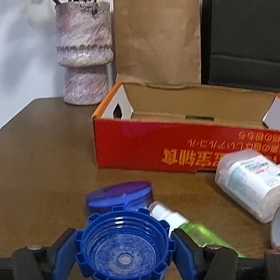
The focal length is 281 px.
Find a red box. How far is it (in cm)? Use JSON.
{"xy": [210, 148], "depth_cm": 33.6}
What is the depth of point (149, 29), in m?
0.593
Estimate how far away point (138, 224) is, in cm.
15.1
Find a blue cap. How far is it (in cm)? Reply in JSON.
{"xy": [123, 253], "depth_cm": 14.2}
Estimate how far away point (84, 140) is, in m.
0.455
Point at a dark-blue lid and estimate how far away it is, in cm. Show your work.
Location: (120, 195)
Edge pixels: (85, 201), (152, 193)
Apparent size = √((152 − 85)² + (201 − 193)²) = 67 px
Physical size ≈ 6.3 cm
Distance from the camera = focal length × physical size ÷ apparent size = 281 × 6.3 ÷ 67 = 26.4 cm
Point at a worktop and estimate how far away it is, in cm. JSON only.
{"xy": [7, 178], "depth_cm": 35.0}
